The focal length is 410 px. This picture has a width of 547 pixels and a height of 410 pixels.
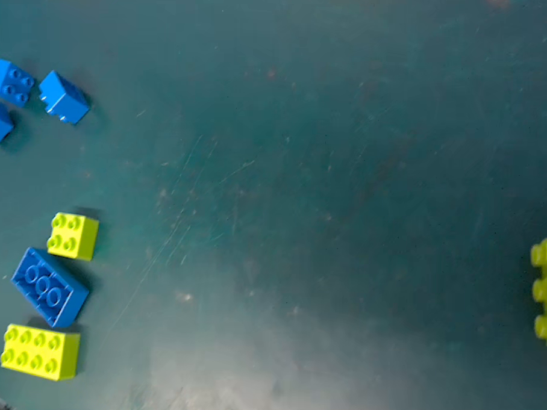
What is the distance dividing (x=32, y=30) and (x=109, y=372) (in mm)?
336

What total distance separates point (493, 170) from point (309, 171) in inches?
3.79

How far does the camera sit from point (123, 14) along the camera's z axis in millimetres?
355

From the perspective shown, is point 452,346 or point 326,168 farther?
point 326,168

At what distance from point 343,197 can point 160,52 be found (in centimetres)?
19.0

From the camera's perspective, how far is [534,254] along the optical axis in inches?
9.24

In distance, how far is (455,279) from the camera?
247 millimetres

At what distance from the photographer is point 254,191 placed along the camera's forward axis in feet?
0.939

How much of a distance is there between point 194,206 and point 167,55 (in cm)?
12.6

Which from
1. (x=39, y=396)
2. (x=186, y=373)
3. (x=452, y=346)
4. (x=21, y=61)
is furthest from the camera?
(x=21, y=61)

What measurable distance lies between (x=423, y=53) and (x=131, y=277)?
0.239m

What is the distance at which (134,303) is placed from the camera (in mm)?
290

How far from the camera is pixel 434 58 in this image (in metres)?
0.276

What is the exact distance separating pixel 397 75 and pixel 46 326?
1.026ft

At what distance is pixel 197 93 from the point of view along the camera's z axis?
316 millimetres

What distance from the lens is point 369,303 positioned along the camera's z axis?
253 mm

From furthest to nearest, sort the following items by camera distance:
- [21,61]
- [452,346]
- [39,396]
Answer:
[21,61] > [39,396] > [452,346]

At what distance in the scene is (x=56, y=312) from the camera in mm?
290

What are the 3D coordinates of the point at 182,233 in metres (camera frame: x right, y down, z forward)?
(-0.068, 0.019, 0.293)

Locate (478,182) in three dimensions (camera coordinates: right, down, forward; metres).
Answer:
(0.106, -0.010, 0.255)

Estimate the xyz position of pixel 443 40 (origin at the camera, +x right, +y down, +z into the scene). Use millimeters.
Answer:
(96, -91, 278)

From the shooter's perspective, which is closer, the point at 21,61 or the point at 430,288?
the point at 430,288

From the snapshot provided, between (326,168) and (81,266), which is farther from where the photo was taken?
(81,266)
